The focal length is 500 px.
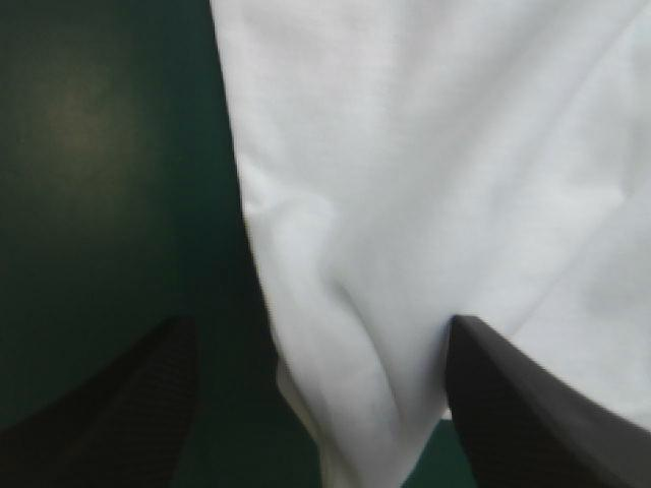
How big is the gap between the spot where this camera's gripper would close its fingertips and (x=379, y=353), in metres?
0.014

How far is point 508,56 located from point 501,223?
40 millimetres

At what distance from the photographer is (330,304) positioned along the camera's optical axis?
125 millimetres

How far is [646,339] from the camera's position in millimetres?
141

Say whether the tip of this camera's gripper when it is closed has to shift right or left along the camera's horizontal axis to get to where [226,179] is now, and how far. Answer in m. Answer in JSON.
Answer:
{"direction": "left", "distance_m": 0.026}

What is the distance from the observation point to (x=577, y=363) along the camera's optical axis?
0.464ft

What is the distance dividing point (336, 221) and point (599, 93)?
73 mm

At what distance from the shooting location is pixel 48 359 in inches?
5.50

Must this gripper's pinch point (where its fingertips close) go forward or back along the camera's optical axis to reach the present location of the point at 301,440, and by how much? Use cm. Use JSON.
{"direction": "forward", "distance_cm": 3.0}

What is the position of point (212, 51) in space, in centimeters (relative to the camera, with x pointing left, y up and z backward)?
(2.6, 4.0, -11.9)

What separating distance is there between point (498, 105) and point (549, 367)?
74mm

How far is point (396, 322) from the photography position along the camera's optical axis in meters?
0.123

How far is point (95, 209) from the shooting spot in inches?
5.08

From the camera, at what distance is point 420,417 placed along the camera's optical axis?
130 millimetres

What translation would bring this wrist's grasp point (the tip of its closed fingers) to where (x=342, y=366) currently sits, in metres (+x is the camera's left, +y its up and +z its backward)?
(-0.003, -0.004, -0.003)

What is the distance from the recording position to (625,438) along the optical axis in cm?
7.0

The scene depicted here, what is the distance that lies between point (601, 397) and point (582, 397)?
0.073 meters

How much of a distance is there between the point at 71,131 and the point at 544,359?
0.137 metres

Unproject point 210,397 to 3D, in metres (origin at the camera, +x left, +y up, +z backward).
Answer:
(0.032, -0.051, -0.145)

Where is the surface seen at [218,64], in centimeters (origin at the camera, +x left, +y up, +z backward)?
(2.5, 3.7, -12.0)

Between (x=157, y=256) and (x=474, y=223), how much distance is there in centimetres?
8.2

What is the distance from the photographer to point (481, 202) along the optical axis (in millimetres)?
121
